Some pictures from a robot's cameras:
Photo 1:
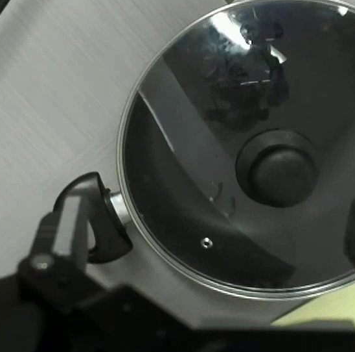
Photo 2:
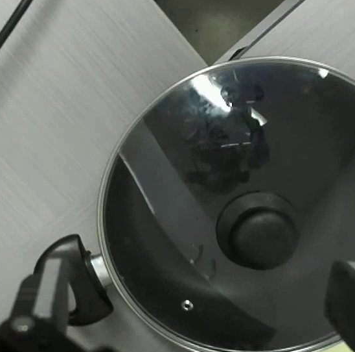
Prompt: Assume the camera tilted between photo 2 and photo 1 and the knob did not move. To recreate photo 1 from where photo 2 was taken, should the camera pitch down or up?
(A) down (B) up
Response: (A)

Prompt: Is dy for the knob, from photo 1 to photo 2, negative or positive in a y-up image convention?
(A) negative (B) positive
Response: (A)

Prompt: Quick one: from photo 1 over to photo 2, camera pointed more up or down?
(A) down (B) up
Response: (B)

